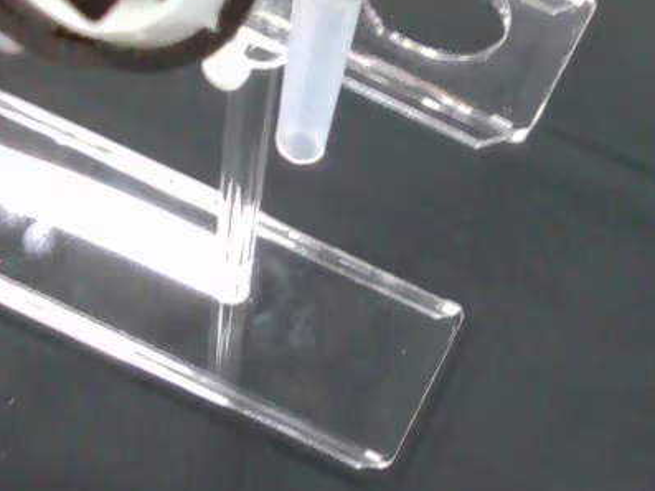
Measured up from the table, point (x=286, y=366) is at 0.000 m.
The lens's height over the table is 0.376 m.
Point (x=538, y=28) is 0.188 m above the table.
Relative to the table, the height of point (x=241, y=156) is 0.096 m.
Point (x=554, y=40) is 0.188 m above the table.
